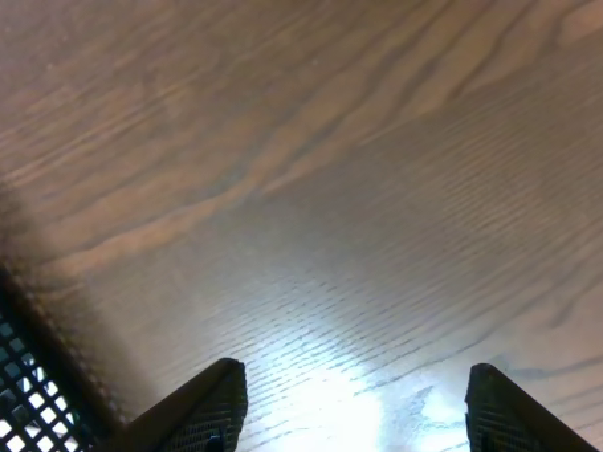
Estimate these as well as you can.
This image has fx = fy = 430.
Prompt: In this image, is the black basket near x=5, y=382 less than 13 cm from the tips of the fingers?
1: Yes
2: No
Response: 2

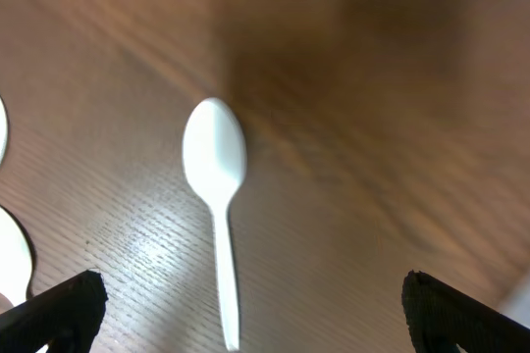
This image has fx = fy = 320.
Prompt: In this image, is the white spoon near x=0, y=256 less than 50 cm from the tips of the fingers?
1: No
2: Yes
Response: 2

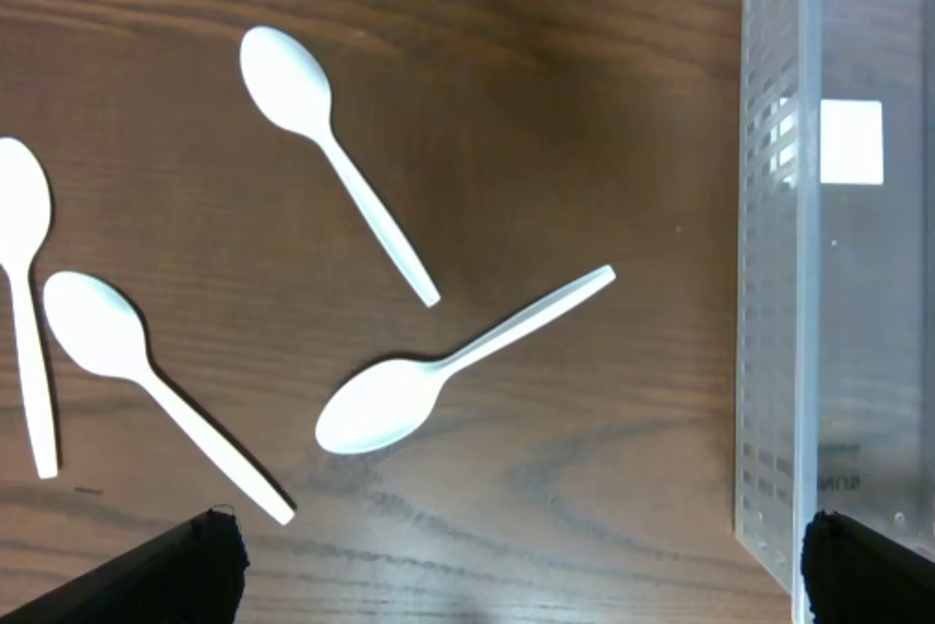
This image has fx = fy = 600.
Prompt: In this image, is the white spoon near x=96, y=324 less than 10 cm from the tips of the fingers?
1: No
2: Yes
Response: 1

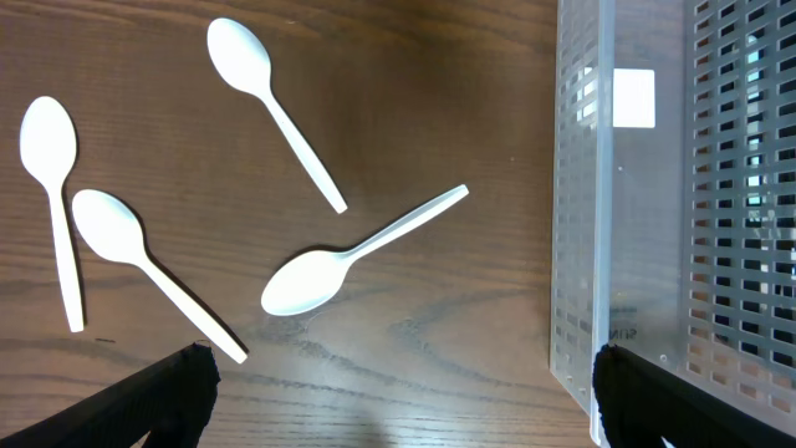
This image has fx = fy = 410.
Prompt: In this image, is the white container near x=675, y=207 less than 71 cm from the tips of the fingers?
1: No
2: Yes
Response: 2

